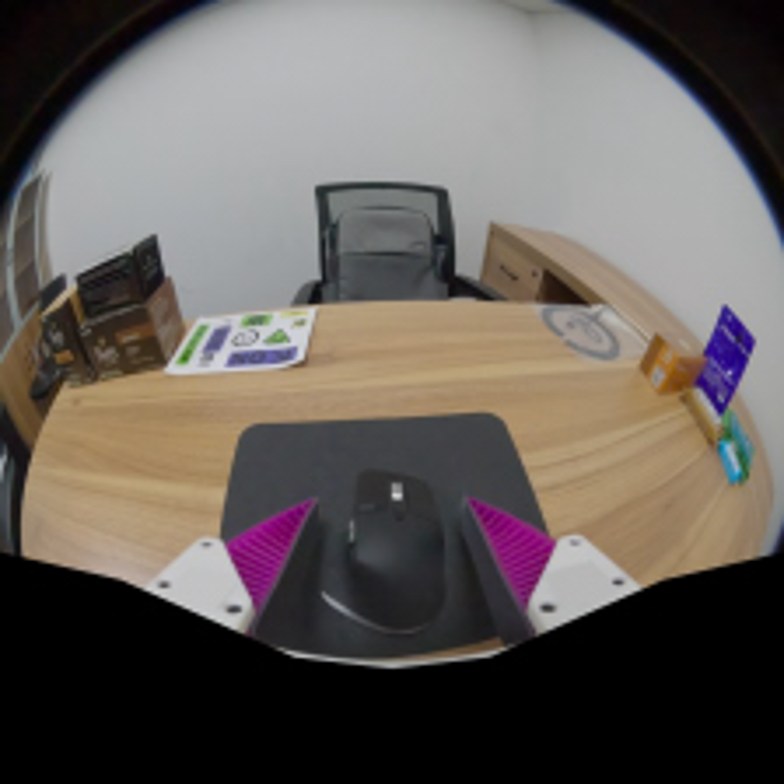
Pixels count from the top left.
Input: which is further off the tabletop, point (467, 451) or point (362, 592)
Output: point (362, 592)
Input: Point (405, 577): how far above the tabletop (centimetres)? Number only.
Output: 4.1
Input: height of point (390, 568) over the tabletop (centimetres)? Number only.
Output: 4.4
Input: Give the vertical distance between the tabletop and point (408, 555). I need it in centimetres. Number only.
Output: 4.5
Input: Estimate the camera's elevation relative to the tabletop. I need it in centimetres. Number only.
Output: 21.8
